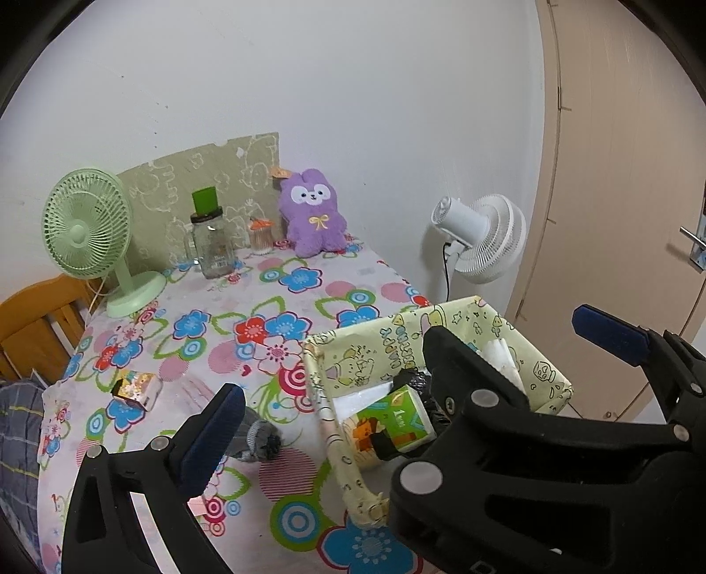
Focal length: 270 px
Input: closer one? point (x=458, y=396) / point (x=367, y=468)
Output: point (x=458, y=396)
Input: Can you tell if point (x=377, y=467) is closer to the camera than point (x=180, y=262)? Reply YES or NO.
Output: YES
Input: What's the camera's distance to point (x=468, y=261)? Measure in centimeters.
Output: 73.8
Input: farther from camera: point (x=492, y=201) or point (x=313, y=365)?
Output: point (x=492, y=201)
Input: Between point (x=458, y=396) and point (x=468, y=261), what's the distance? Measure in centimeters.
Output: 74.6
